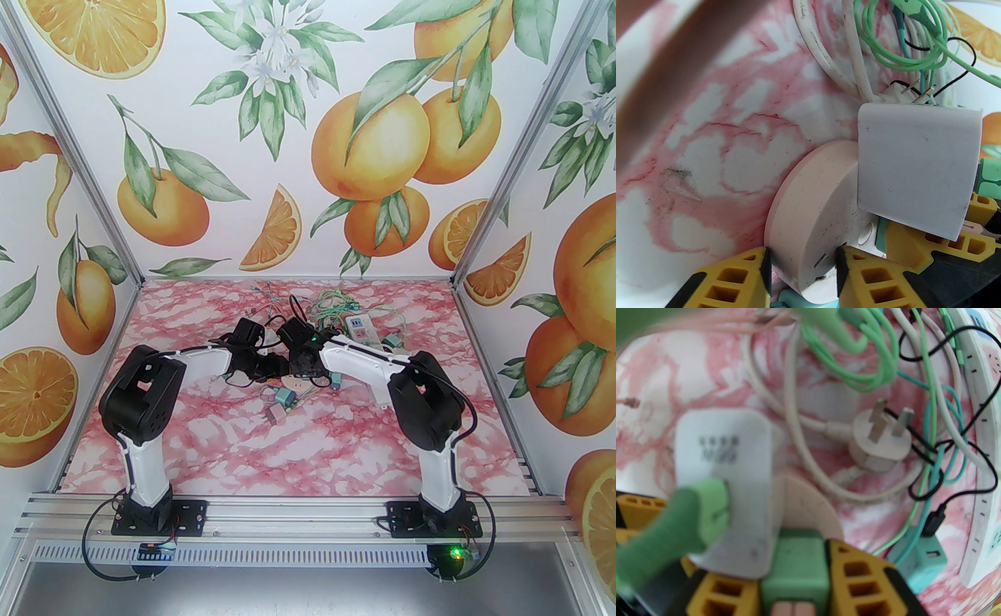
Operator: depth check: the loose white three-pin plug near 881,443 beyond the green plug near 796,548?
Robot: Yes.
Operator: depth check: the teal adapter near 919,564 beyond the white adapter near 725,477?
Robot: Yes.
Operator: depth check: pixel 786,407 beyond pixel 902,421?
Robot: Yes.
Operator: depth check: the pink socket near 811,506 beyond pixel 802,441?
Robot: No.
